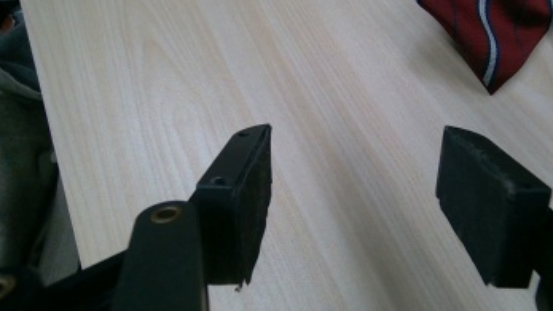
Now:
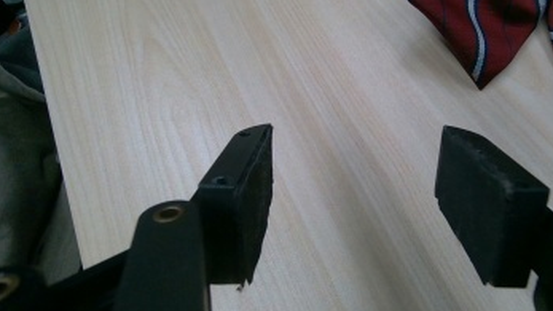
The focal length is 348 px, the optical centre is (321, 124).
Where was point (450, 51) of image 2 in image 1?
[459, 55]
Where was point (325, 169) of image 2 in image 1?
[332, 177]
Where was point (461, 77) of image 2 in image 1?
[471, 81]
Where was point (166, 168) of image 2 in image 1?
[168, 175]
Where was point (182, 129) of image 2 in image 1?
[184, 135]
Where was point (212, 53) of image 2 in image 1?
[214, 56]
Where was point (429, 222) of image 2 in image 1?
[439, 231]
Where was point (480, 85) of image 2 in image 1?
[491, 90]
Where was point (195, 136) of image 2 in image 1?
[197, 142]
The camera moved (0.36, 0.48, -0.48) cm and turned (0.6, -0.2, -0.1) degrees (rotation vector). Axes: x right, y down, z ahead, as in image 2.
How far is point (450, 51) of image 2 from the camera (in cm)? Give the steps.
Same point in image 1: (459, 55)
Lens distortion: small
With the camera's turn undone = (459, 55) rotated by (-0.6, 0.2, 0.1) degrees = (460, 59)
Disparity in x = 460 - 450 = 10 px
Pixels from centre = 460 - 321 = 139 px
Depth = (focal length * move right - pixels from centre * move ahead) / disparity = (348 * 0.36 - 139 * (-0.48)) / 10 = (125.28 - (-66.72)) / 10 = 192 / 10 = 19.2 cm
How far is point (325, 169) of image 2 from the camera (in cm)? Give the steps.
Same point in image 1: (332, 177)
Lens distortion: small
With the camera's turn undone = (332, 177) rotated by (-0.6, 0.2, 0.1) degrees = (333, 181)
Disparity in y = 181 - 169 = 12 px
Pixels from centre = 181 - 124 = 57 px
Depth = (focal length * move down - pixels from centre * move ahead) / disparity = (348 * 0.48 - 57 * (-0.48)) / 12 = (167.04 - (-27.36)) / 12 = 194.4 / 12 = 16.2 cm
